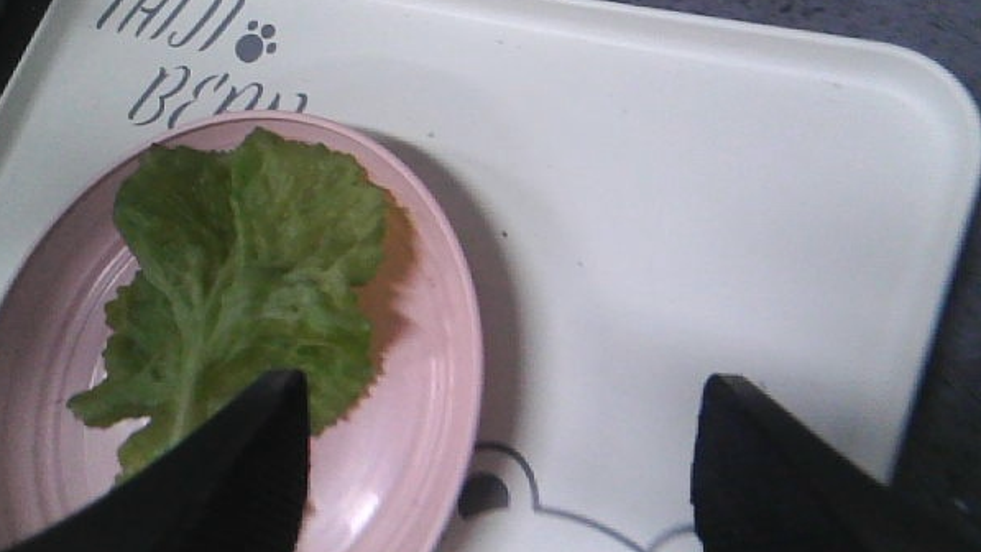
The tray is at a depth of 27 centimeters.
The left/right gap between the gripper fingers and the tray measures 6 centimeters to the right.
